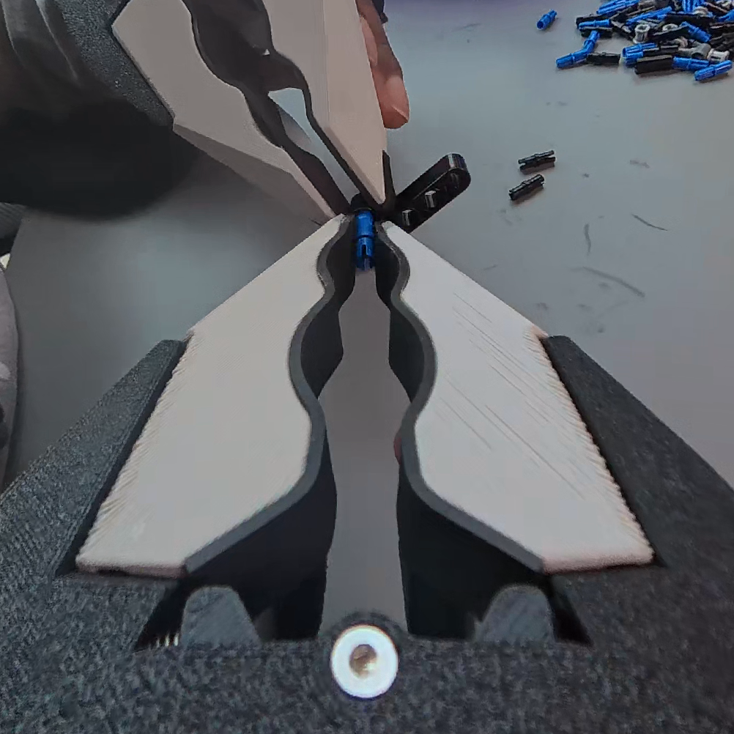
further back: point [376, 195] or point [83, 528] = Point [376, 195].
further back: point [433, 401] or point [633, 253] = Point [633, 253].
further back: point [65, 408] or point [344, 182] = Point [344, 182].
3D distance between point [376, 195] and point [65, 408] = 17.2 cm.
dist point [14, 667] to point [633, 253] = 22.6 cm.
